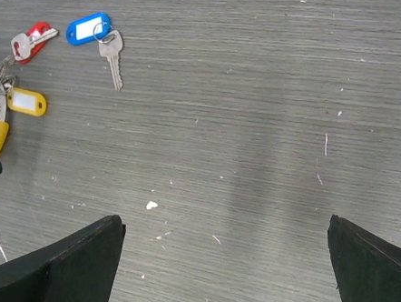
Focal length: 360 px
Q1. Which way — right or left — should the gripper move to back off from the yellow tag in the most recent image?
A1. right

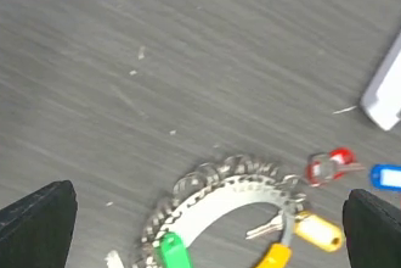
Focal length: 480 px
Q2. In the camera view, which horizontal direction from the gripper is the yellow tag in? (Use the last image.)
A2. right

